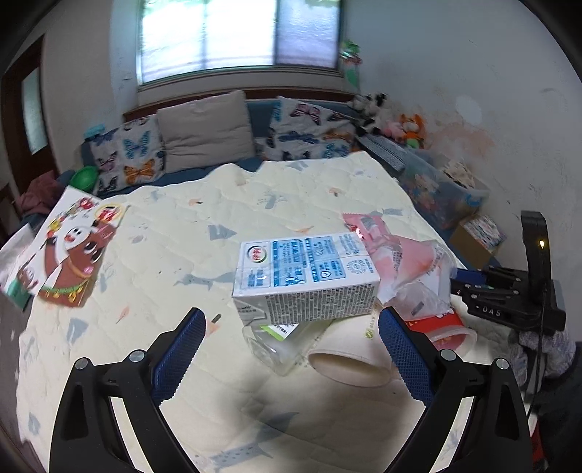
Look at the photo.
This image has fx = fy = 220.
Query: Judging from the image, how far is the milk carton at (306, 280) from point (393, 414)? Give it in millimeters.
Result: About 163 millimeters.
Query: how about the milk carton at (306, 280), is it farther than 310 millimeters from the camera
Result: No.
Query: Check whether the distance from the camera to point (128, 124) exceeds 2000 millimeters.
Result: No.
Query: Which is the more distant of point (393, 414) and point (280, 56)?
Result: Point (280, 56).
Query: Need depth of point (121, 118) from the camera. Give it in millimeters.
Result: About 1189 millimeters.
